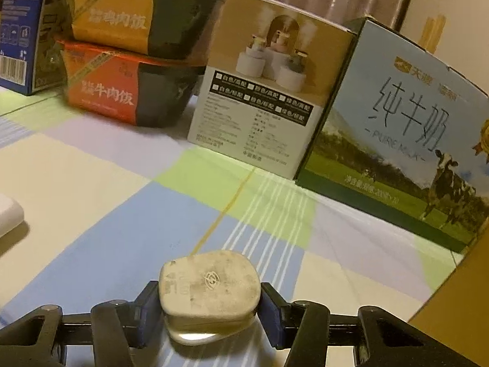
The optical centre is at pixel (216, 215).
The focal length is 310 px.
xyz of the grubby white plug relative to the camera, in cm, axes x right, y down, z forward.
=> (-0.1, 3.2, 12.7)
